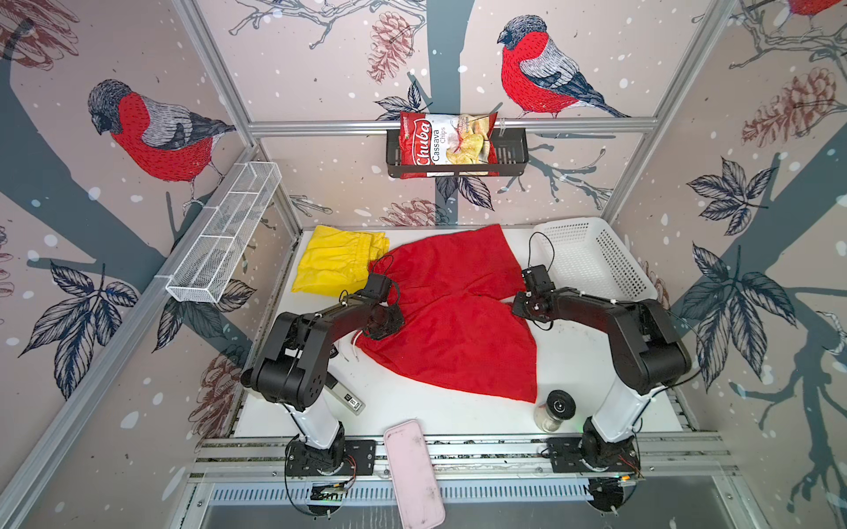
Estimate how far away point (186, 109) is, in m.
0.757
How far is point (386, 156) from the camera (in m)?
0.921
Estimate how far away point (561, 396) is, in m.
0.726
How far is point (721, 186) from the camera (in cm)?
75.1
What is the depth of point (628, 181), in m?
1.120
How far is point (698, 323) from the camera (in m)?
0.827
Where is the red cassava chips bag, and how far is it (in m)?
(434, 144), 0.914 m
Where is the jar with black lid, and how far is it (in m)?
(558, 406), 0.713 m
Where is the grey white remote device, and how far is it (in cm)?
(341, 393), 80.5 cm
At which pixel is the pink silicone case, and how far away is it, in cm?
(413, 474), 70.3 cm
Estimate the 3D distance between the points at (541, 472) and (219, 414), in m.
0.810
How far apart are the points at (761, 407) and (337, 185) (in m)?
1.267
